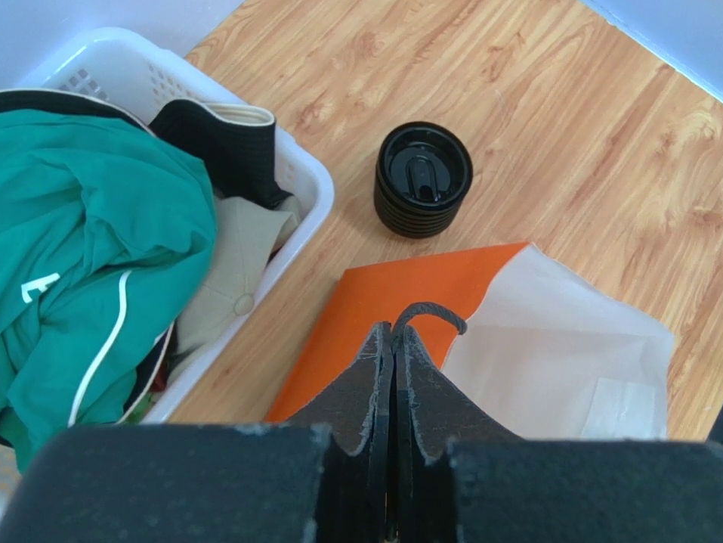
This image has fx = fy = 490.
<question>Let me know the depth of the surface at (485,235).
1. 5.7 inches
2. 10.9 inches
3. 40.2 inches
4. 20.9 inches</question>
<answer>4</answer>
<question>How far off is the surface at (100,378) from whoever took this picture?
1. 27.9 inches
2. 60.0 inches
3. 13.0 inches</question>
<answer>3</answer>
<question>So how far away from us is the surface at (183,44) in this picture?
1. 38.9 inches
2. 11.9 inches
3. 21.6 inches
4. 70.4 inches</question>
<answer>3</answer>
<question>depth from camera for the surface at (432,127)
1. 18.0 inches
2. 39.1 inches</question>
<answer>1</answer>
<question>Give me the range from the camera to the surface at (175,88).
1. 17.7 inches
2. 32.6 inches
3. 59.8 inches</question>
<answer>1</answer>
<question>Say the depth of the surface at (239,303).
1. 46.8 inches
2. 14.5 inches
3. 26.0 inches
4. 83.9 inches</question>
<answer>2</answer>
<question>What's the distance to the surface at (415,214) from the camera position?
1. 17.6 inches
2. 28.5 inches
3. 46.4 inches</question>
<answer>1</answer>
